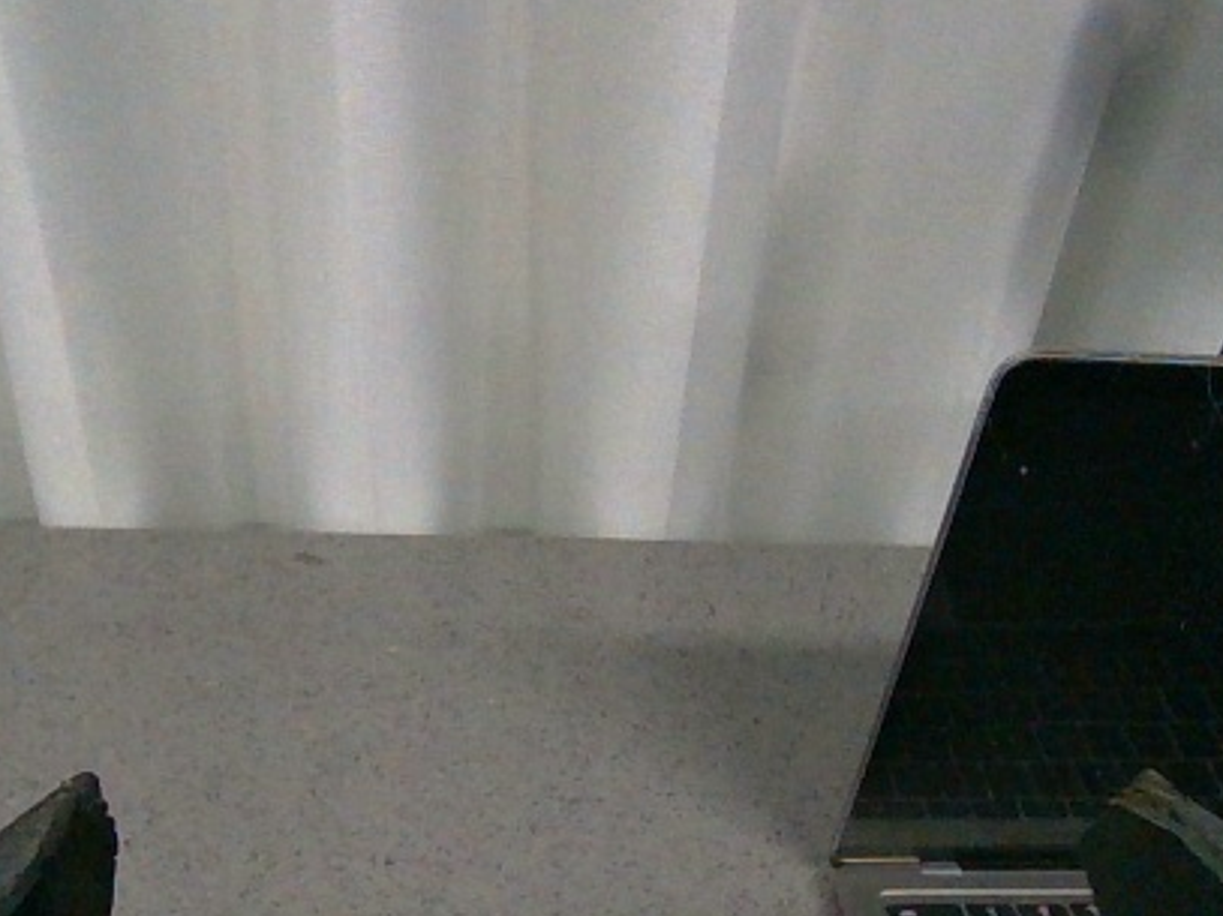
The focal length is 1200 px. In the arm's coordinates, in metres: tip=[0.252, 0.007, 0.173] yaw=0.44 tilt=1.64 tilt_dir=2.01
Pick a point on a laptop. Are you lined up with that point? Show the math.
Laptop: at (1194, 578)
Spot straight below the gripper: below the picture
Offset right in the picture ≈ 0.202 m
Offset up in the picture ≈ 0.231 m
Picture right, in the arm's axes = (cos(yaw), sin(yaw)) = (cos(0.44), sin(0.44)) = (0.905, 0.426)
Picture up, in the arm's axes = (-sin(yaw), cos(yaw)) = (-0.426, 0.905)
Move = offset right · picture right + offset up · picture up = 0.202 · (0.905, 0.426) + 0.231 · (-0.426, 0.905) = (0.084, 0.295) m
Target = tip + move = (0.252, 0.007) + (0.084, 0.295) = (0.336, 0.302) m
Length of the move = √(0.084² + 0.295²) = 0.307 m
Lined up (within 0.02 m)? 0.307 ≥ 0.02, so no
